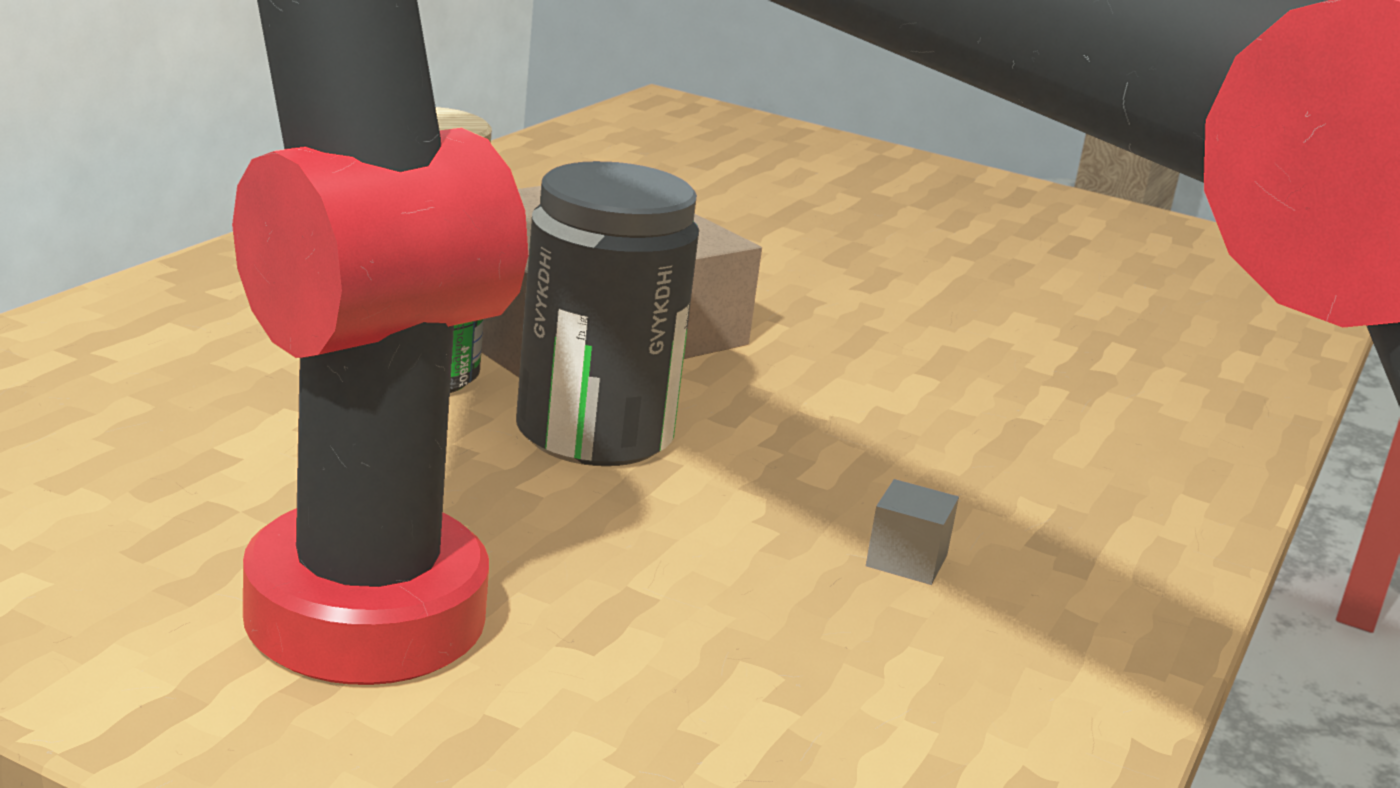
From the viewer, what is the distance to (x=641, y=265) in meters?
0.82

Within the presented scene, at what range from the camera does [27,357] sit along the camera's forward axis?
907mm

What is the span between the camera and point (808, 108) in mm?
4037

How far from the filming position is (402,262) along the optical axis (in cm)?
60.8

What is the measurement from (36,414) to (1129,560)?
21.69 inches

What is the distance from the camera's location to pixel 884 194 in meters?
1.36

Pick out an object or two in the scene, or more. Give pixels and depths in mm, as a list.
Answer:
- cube (912, 531): 791 mm

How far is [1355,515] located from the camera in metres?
2.75

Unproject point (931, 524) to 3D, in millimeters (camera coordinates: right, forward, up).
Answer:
(107, 787, -61)

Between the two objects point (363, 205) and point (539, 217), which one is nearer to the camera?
point (363, 205)

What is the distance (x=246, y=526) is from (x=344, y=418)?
157 millimetres

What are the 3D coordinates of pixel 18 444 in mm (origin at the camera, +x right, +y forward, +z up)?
(-329, 819, -24)

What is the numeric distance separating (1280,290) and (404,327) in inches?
13.21

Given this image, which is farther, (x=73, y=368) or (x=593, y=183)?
(x=73, y=368)

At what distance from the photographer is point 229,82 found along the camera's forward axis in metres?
1.28

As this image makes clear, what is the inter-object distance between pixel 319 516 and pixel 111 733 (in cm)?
11.0

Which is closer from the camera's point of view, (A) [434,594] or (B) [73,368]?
(A) [434,594]

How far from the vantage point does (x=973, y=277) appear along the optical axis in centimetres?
120.2
